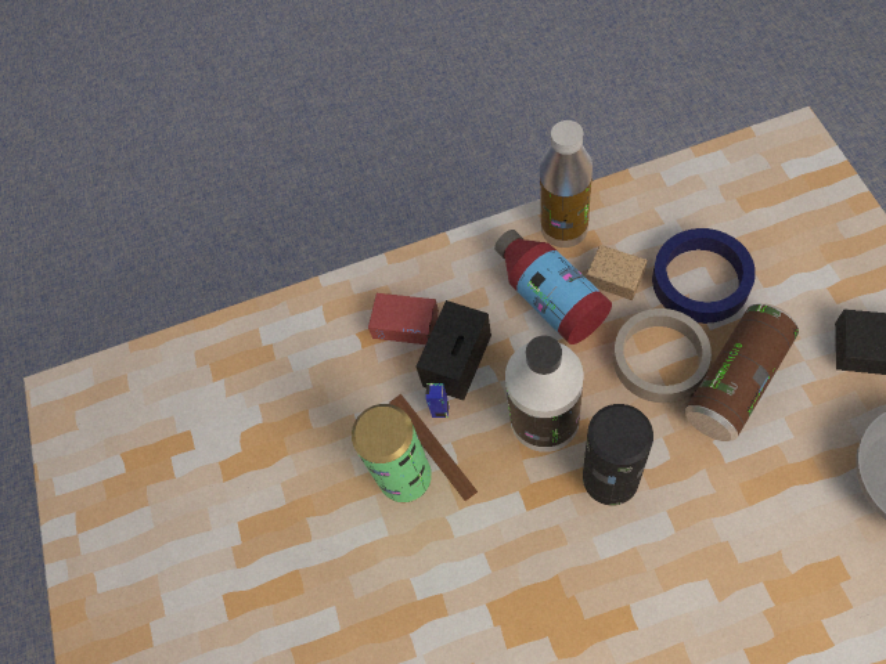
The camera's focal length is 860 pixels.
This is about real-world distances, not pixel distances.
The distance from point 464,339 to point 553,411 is 6 in.
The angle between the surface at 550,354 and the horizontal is 1°.
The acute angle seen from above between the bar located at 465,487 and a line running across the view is 54°.
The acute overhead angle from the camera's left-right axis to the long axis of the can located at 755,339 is 55°.
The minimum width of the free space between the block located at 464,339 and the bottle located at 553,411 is 2 in.
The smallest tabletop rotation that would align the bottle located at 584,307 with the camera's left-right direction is 52°.
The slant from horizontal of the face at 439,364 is 1°.
